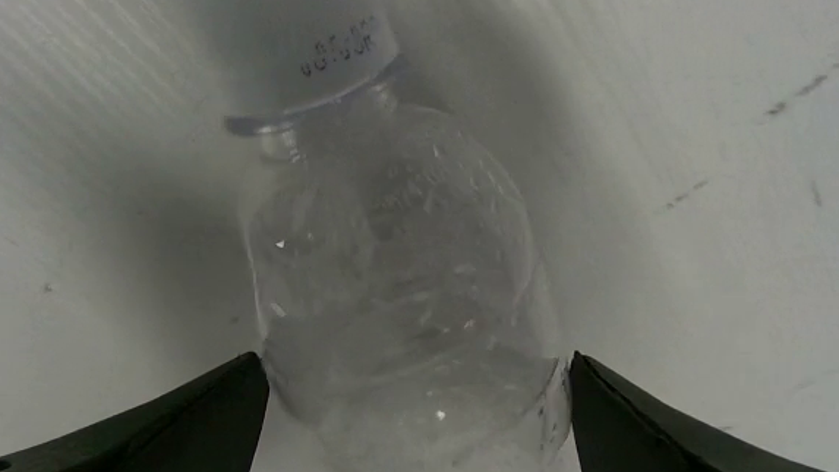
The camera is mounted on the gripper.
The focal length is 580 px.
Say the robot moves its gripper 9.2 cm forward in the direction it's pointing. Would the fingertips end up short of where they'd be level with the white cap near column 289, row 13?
No
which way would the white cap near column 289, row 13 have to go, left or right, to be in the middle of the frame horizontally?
Right
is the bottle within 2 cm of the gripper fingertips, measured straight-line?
Yes
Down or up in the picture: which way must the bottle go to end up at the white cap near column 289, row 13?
Up
